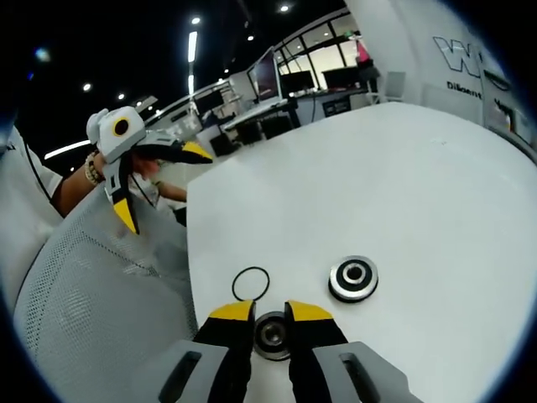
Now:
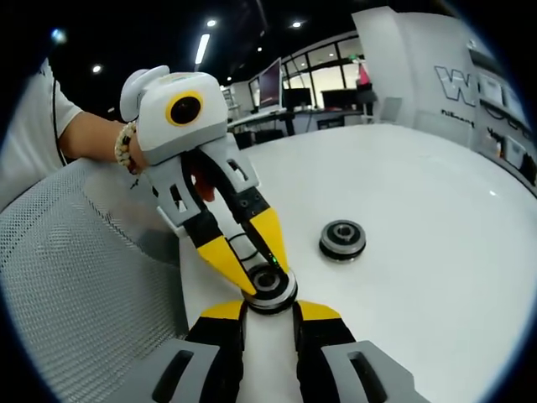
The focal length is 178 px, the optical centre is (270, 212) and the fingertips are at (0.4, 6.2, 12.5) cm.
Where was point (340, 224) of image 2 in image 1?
[350, 263]
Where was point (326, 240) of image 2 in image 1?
[335, 285]
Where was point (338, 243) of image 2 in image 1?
[348, 289]
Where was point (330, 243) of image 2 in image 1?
[338, 289]
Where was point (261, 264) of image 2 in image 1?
[267, 314]
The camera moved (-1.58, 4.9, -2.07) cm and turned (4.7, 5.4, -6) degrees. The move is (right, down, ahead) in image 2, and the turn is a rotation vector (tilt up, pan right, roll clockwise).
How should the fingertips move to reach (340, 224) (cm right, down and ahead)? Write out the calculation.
Same point in image 1: (350, 263)
Lens distortion: too large to triangulate
Depth by eye: about 15.8 cm
Right of the camera: about 6.5 cm
Down from the camera: about 1.2 cm
From the fingertips = (right, down, depth) - fingertips = (6.5, 1.2, 15.8) - (0.4, 6.2, 12.5) = (6.1, -5.0, 3.3) cm
Between the fingers? no
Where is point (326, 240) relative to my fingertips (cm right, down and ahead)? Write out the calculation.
Same point in image 1: (335, 285)
Lens distortion: too large to triangulate
Depth by eye: about 14.7 cm
Right of the camera: about 4.8 cm
Down from the camera: about 2.5 cm
From the fingertips = (right, down, depth) - fingertips = (4.8, 2.5, 14.7) - (0.4, 6.2, 12.5) = (4.4, -3.7, 2.2) cm
Between the fingers? no
